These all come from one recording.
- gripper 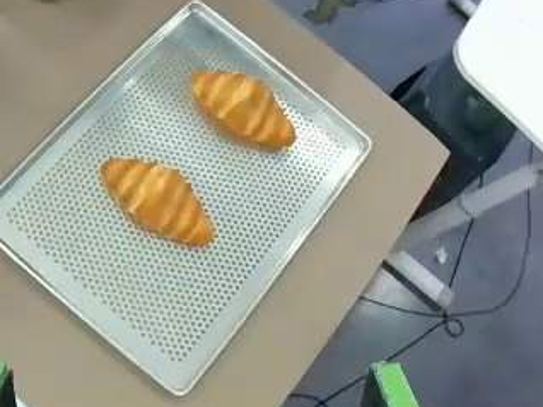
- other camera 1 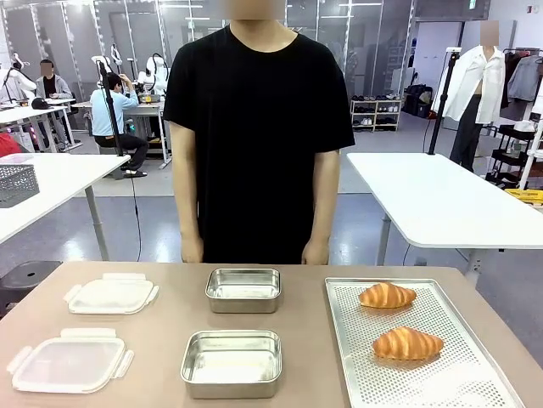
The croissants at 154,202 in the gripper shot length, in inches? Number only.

5.1

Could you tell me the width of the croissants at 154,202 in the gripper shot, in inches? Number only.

2.9

